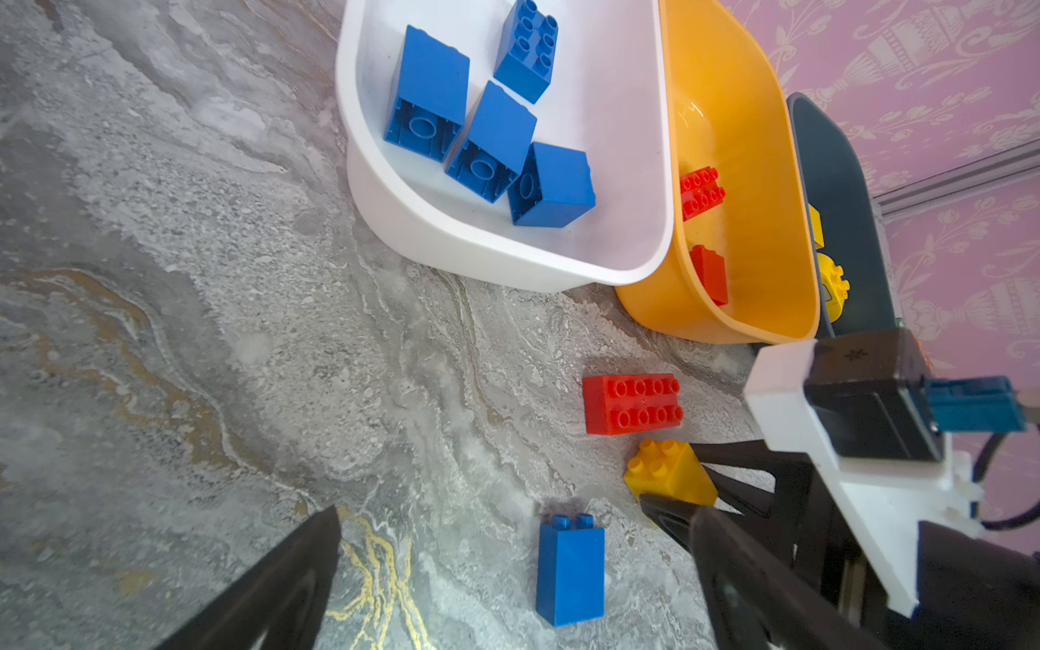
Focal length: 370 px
Wider than 4.3 cm? I mean the small blue brick at (485,161). No.
The blue lego at (572,549) and the small red lego at (630,402): which of them is farther from the lens? The small red lego.
Find the distance between the small blue brick at (485,161) and the camera. 18.6 cm.
